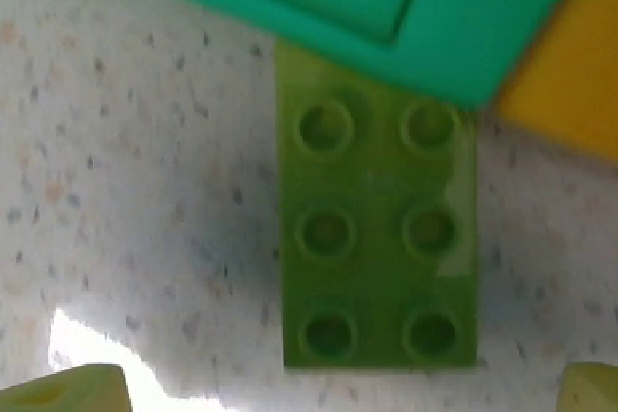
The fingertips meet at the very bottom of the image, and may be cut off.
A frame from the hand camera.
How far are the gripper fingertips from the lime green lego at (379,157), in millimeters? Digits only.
36

